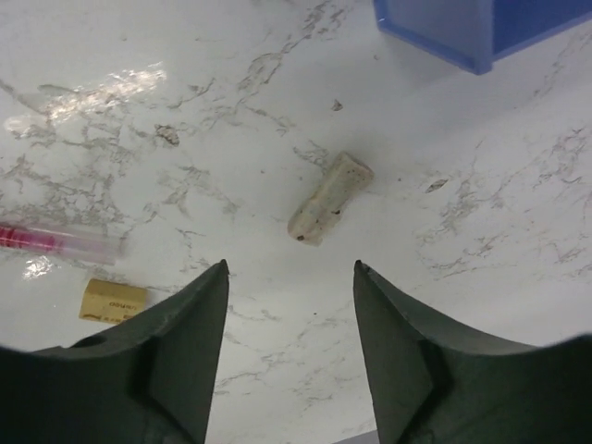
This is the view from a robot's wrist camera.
deeper of the whitish eraser at pixel x=348, y=176 and the violet-blue plastic bin at pixel x=469, y=32: whitish eraser
width across the whitish eraser at pixel x=348, y=176 (metres): 0.018
est. length of the whitish eraser at pixel x=348, y=176 (metres): 0.054
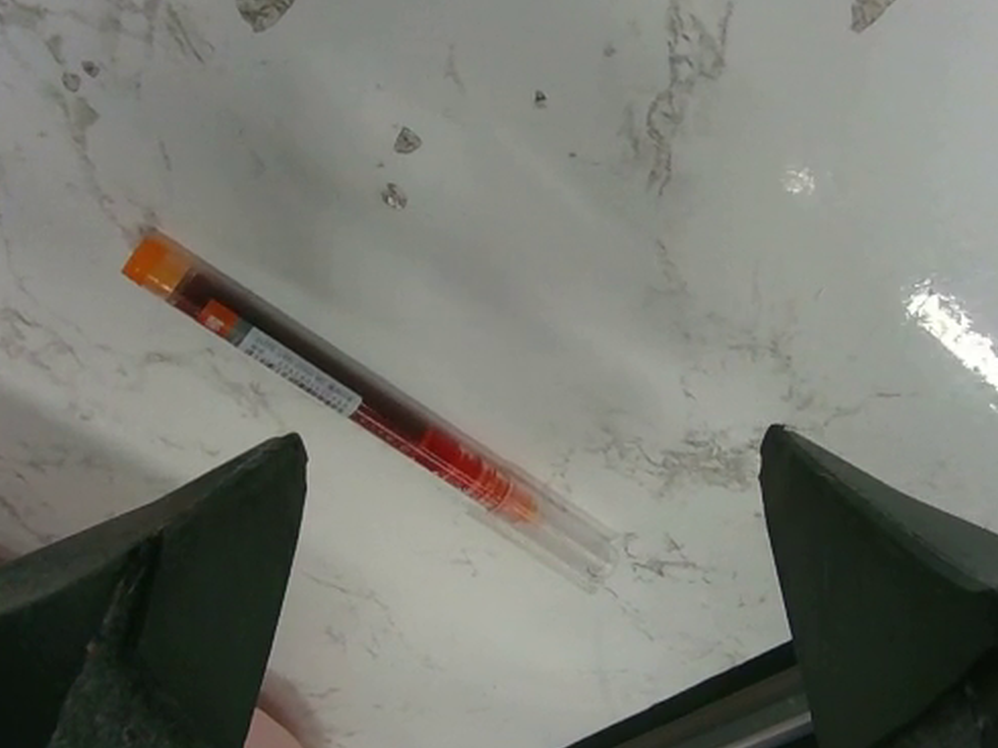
width across the orange cap at pixel x=157, y=263 (metres): 0.011
